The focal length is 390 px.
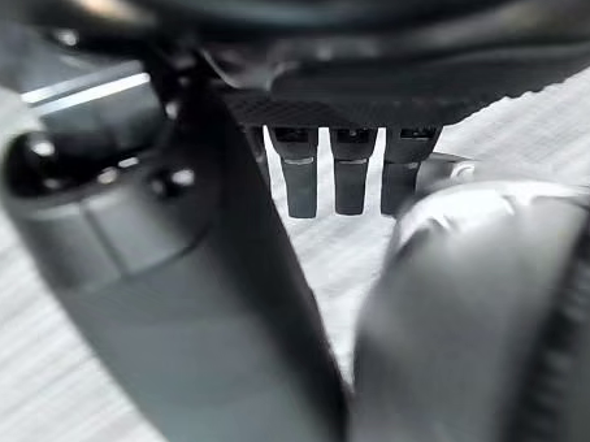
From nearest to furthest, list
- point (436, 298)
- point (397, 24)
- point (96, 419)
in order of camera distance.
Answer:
1. point (397, 24)
2. point (436, 298)
3. point (96, 419)

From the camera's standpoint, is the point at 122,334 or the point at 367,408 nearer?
the point at 122,334

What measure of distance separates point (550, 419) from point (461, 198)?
0.060m

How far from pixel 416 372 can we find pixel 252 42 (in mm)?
68

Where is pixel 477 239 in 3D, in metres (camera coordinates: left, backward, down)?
(-0.048, -0.099, 0.005)

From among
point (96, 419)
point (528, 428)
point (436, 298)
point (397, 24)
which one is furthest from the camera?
point (96, 419)

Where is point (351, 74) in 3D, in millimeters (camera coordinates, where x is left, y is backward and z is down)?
(-7, -49, -18)

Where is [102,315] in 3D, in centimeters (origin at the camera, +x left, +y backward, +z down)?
(2.4, -5.2, 1.2)

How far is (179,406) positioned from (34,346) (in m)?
0.751

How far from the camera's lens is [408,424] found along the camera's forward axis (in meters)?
0.074

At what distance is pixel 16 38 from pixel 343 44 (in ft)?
0.114

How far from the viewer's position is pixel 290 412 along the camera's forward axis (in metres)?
0.067

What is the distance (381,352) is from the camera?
85 millimetres

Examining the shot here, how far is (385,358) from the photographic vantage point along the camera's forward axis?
0.083 metres

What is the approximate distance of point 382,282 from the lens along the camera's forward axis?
10.6 cm

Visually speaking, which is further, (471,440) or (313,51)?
(471,440)

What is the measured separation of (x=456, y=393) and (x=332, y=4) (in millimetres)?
71

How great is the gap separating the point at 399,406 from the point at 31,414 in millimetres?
810

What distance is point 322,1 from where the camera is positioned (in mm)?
41

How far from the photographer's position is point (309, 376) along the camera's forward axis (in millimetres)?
66

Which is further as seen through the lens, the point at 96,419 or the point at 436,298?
the point at 96,419

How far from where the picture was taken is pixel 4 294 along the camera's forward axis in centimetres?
67.0

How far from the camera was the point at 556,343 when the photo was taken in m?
0.075
